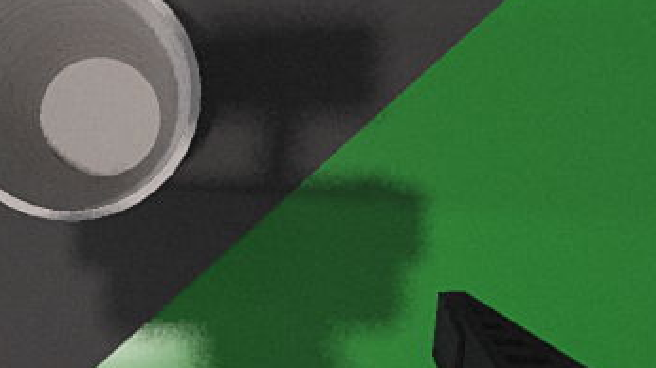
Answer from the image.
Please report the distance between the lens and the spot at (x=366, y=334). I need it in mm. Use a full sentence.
In this image, the depth of the spot at (x=366, y=334) is roughly 358 mm.

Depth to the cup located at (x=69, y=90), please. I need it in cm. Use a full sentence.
Looking through the camera, the cup located at (x=69, y=90) is about 33.0 cm away.

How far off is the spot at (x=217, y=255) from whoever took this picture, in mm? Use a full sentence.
Along the camera's viewing axis, the spot at (x=217, y=255) is 345 mm out.

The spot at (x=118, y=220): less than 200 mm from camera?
no

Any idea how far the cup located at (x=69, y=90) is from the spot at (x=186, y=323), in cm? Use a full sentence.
The vector from the cup located at (x=69, y=90) to the spot at (x=186, y=323) has a length of 11.2 cm.

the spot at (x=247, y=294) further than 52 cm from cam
no

